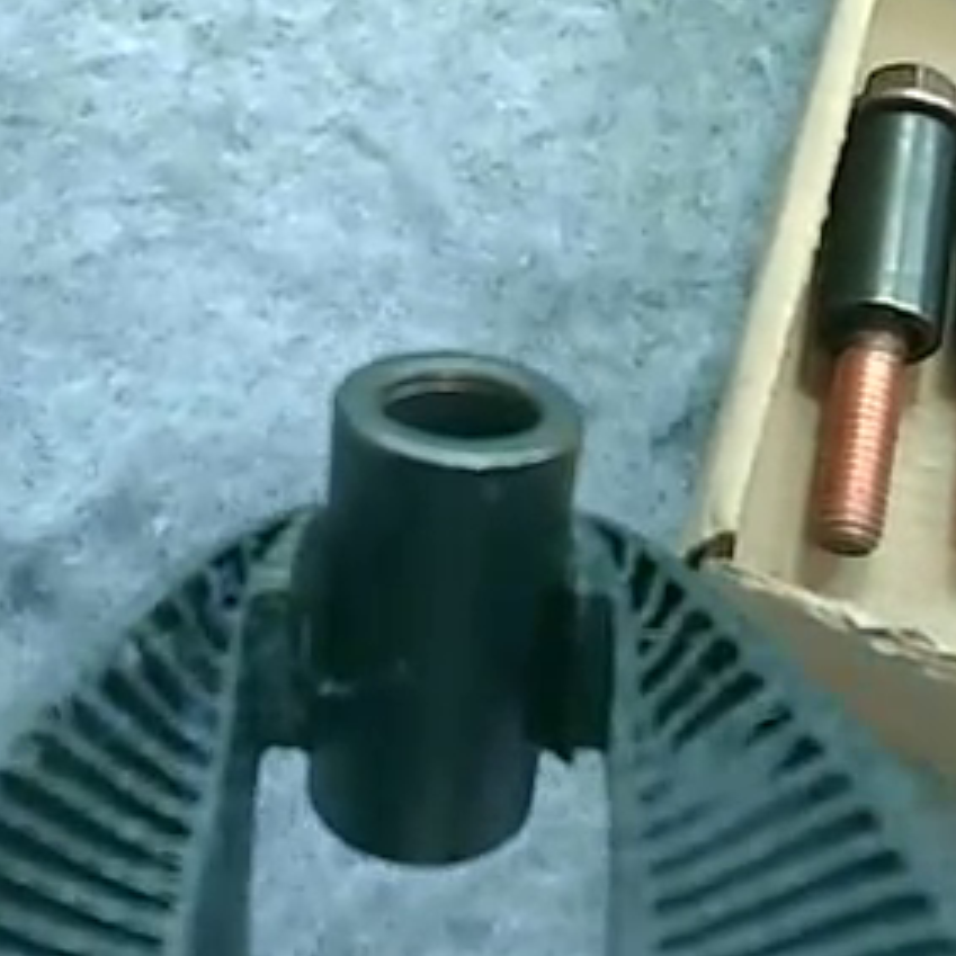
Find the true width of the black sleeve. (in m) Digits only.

0.022

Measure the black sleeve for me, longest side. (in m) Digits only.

0.041

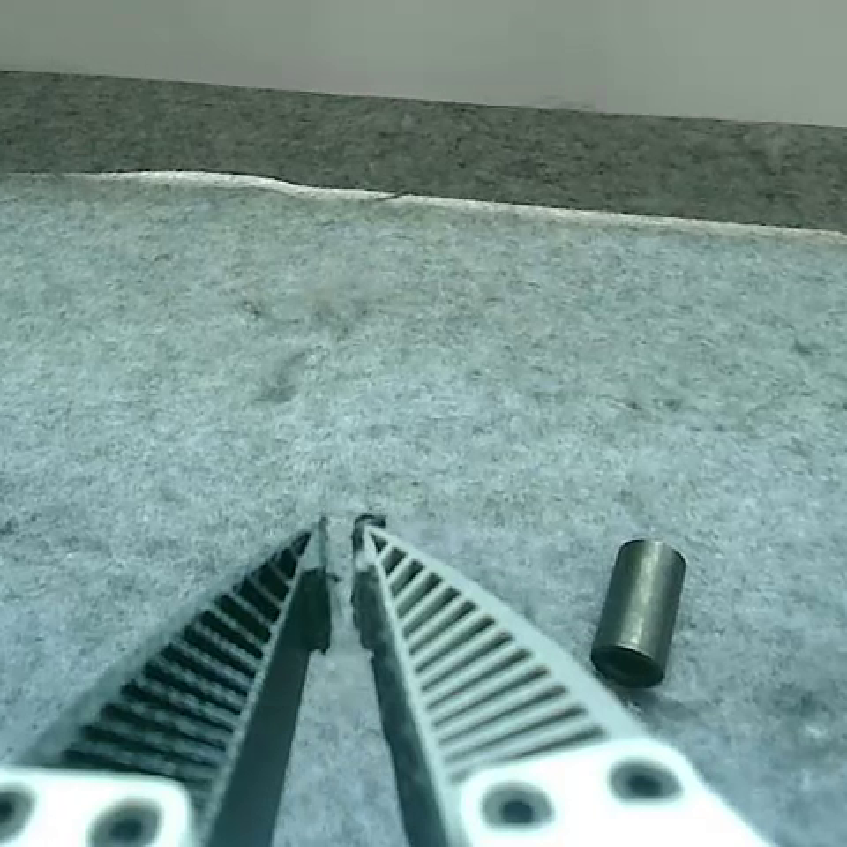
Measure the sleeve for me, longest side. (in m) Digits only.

0.039

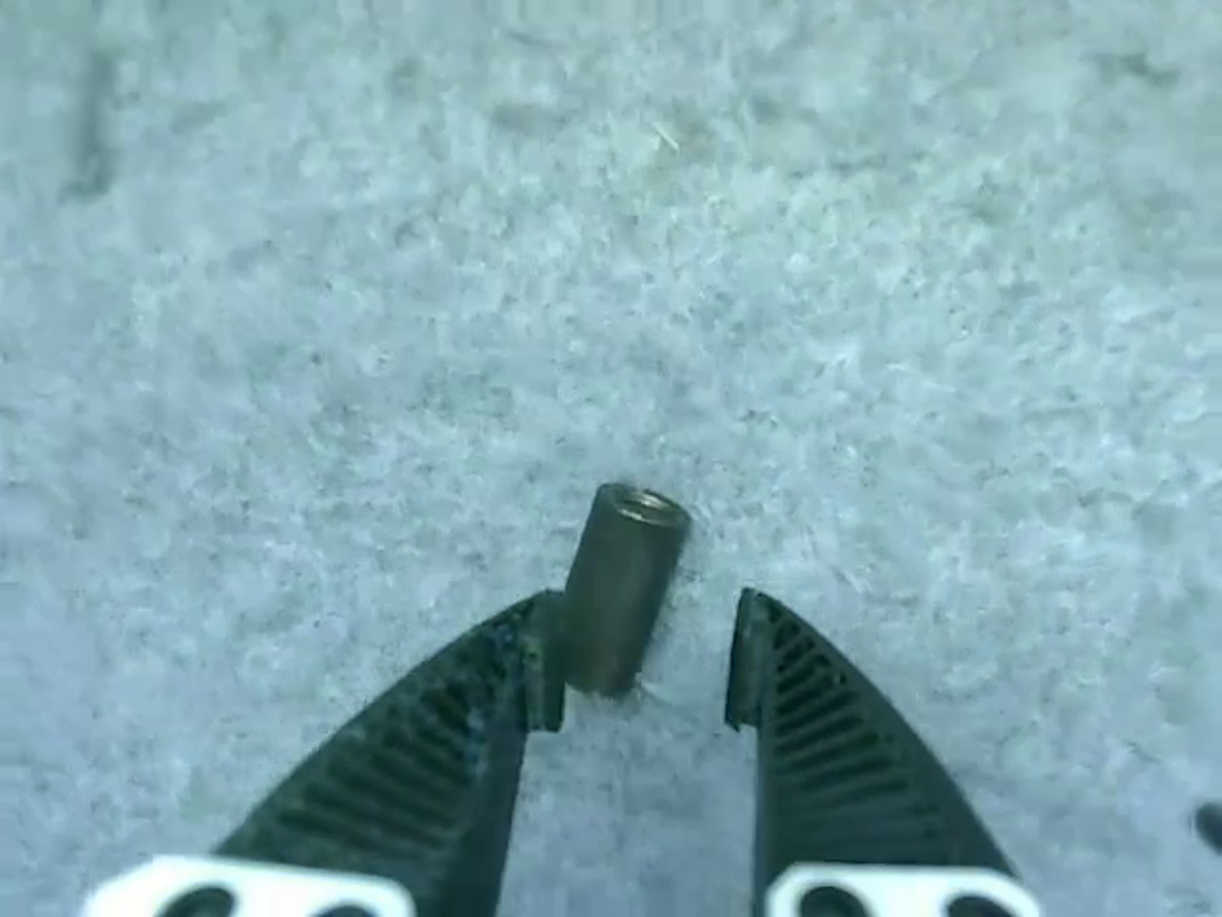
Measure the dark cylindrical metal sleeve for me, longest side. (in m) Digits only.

0.037

